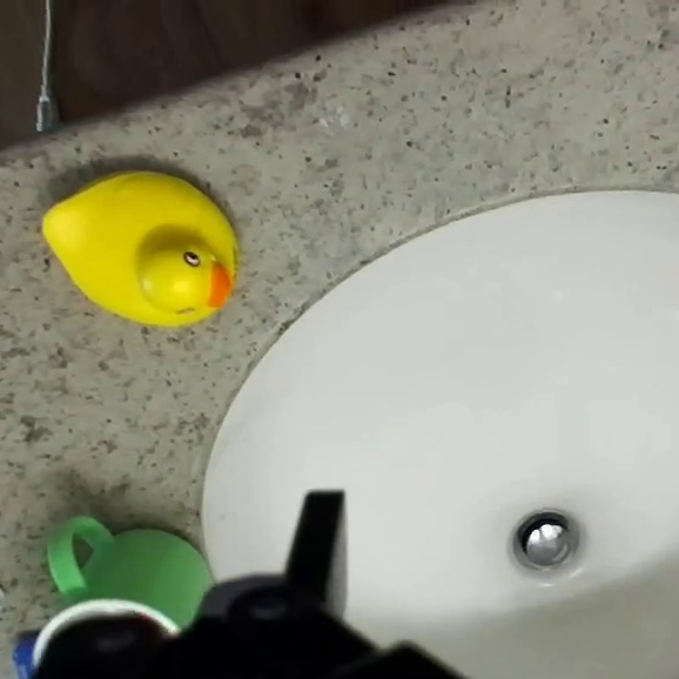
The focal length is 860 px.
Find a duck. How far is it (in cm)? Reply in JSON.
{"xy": [143, 249], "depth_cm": 40.0}
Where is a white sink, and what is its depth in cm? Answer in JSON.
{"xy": [560, 342], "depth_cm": 50.3}
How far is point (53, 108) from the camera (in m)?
1.24
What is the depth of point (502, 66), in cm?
42.7
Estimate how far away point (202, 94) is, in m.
0.42
